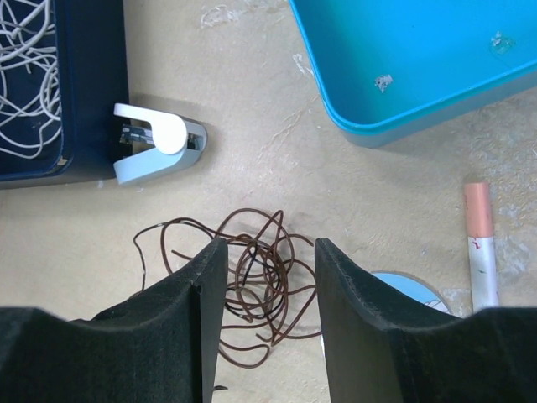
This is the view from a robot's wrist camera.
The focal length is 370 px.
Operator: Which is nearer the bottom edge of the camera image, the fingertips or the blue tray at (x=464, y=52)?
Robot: the fingertips
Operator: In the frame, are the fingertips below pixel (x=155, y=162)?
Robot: yes
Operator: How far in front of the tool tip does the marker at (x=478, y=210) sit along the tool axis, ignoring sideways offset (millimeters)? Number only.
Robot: 40
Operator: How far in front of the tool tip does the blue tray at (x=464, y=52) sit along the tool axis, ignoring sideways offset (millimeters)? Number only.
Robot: 114
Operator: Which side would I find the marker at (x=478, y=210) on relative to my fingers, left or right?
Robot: right
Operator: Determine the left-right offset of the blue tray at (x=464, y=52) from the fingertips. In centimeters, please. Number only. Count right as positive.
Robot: +10.9
